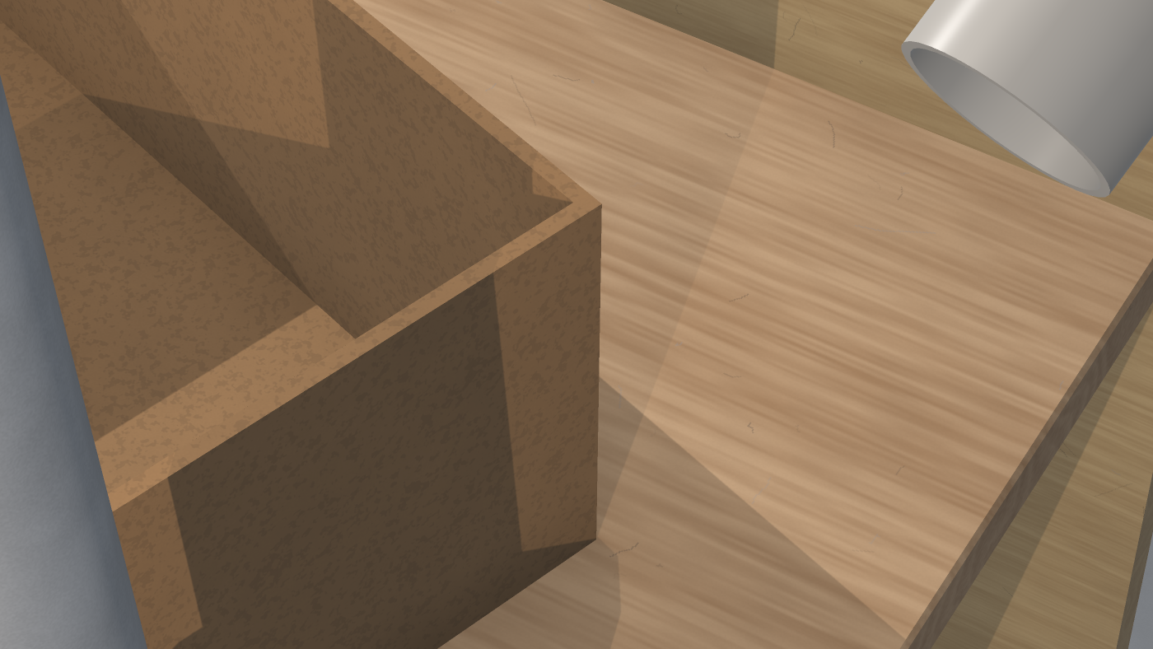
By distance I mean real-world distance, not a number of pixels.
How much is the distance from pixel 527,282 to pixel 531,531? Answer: 12.7 cm
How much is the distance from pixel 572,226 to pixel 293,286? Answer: 23.2 cm
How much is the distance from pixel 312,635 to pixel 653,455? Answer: 17.4 cm
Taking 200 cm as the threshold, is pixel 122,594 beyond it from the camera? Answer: no
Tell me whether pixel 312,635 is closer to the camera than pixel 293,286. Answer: yes
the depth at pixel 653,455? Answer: 122.1 cm
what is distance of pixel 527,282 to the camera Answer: 106.5 cm
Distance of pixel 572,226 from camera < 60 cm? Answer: no
